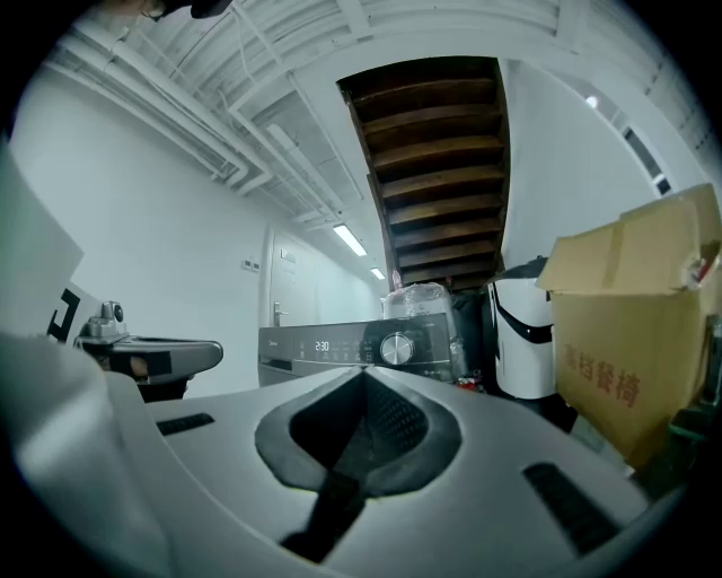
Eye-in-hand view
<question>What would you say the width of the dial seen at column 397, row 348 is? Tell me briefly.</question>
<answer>60 millimeters</answer>
